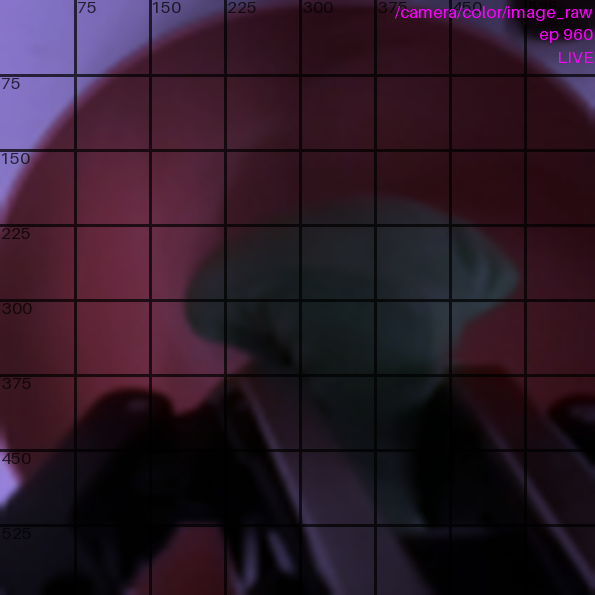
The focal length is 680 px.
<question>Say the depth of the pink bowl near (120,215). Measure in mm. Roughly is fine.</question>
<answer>205mm</answer>
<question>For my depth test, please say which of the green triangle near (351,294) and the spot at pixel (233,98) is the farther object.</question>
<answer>The spot at pixel (233,98)</answer>
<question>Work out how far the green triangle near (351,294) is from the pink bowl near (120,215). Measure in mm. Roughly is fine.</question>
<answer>103mm</answer>
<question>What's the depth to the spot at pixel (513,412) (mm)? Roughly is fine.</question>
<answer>107mm</answer>
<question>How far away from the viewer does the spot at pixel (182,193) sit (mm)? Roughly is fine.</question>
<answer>214mm</answer>
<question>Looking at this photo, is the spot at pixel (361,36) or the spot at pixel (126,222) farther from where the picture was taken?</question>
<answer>The spot at pixel (126,222)</answer>
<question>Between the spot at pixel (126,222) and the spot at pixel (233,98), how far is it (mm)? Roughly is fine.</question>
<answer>51mm</answer>
